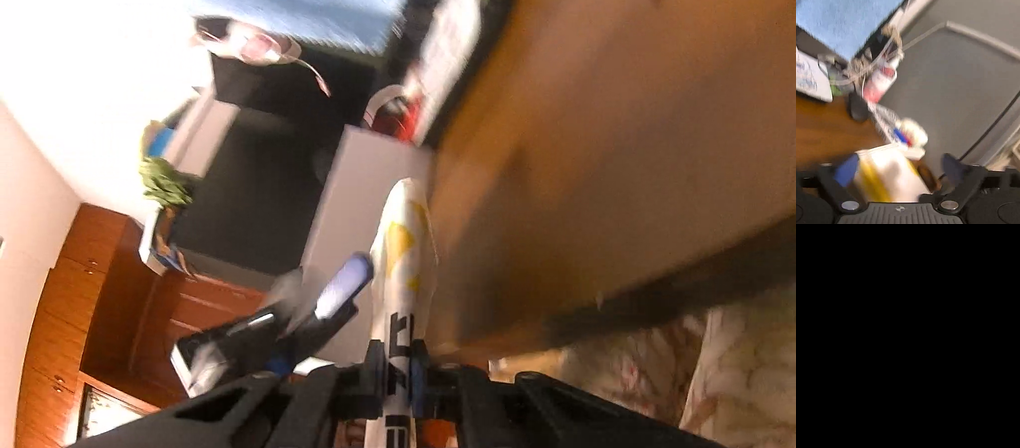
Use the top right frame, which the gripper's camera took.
1. How far into the scene is the book located at (891, 122), counting from the camera?
0.458 m
2. How far into the scene is the blue towel located at (851, 1), counting from the camera?
0.382 m
3. How far into the scene is the grey cabinet located at (963, 76), counting from the camera?
0.489 m
